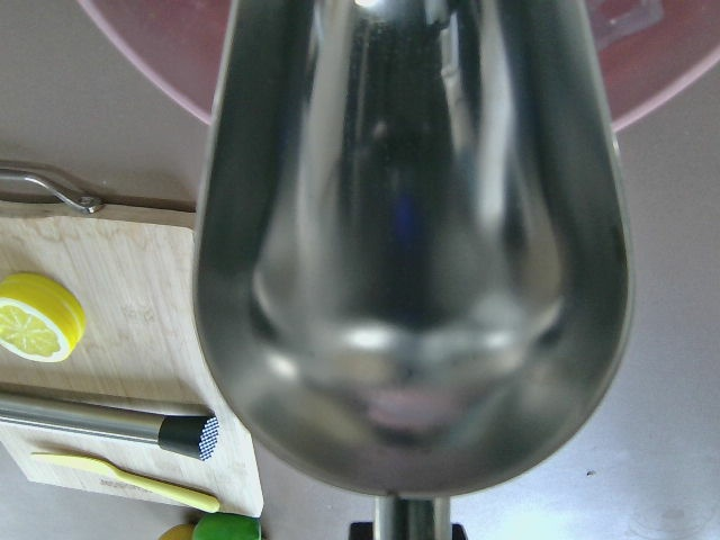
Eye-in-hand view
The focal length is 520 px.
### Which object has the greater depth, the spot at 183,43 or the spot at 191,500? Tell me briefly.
The spot at 191,500 is farther.

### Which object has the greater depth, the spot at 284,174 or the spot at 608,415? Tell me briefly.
The spot at 608,415 is farther.

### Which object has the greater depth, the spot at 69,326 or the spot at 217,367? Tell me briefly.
The spot at 69,326 is farther.

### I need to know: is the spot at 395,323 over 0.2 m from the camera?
Nope.

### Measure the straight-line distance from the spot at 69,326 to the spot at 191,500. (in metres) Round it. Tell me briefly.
approx 0.22 m

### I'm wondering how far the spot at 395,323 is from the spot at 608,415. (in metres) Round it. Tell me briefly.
It comes to 0.29 m.

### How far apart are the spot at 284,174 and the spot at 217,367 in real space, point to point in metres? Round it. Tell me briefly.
My estimate is 0.05 m.

